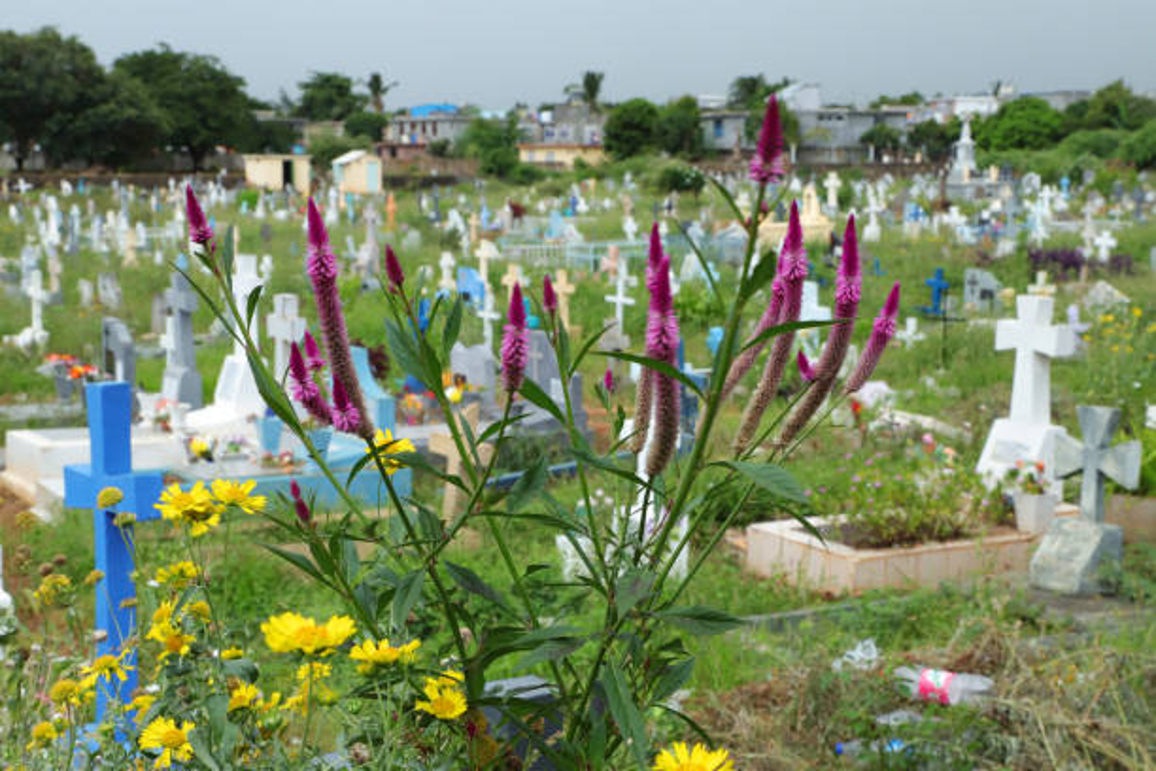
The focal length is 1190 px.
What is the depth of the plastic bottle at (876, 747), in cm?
339.1
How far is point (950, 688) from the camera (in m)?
3.682
